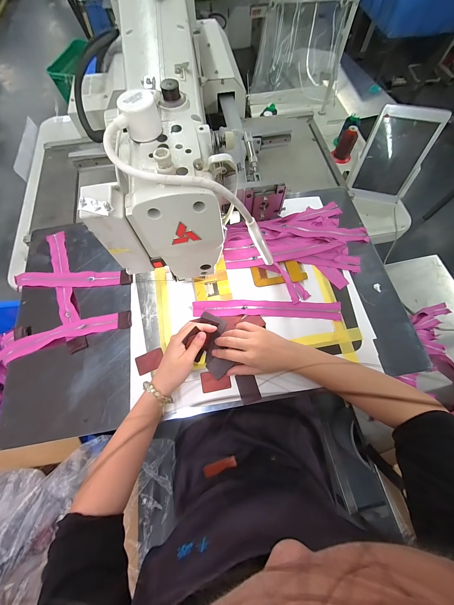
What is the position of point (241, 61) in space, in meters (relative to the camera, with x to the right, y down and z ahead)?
(0.103, -1.721, 1.636)

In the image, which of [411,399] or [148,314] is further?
[148,314]

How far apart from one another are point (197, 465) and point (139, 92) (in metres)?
0.613

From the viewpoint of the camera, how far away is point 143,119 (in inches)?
10.01

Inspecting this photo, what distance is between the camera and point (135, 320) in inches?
18.06

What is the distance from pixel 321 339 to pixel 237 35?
107.79 inches

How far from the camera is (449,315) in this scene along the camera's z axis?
78.0cm

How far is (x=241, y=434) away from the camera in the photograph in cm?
50.7

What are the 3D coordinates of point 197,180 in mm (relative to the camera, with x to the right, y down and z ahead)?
(-30, -125, 234)

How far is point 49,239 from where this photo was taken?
0.538m

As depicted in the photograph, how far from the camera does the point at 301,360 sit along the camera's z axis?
383mm

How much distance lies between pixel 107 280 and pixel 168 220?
0.306m

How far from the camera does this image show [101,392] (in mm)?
411

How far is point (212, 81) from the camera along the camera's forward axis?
2.050 ft

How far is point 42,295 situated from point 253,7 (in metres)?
2.272

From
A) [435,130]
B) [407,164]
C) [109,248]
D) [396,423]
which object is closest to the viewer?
[109,248]

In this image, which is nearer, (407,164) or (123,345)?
(123,345)

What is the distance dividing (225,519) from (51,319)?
463mm

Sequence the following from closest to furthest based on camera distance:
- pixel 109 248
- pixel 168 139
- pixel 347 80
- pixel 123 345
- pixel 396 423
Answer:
pixel 168 139 < pixel 109 248 < pixel 396 423 < pixel 123 345 < pixel 347 80

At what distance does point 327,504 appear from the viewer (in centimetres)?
42.3

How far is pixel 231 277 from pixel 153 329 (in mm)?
191

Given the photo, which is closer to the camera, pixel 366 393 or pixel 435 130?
pixel 366 393

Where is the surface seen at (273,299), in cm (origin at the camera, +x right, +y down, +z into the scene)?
(9.5, -0.7, 47.2)
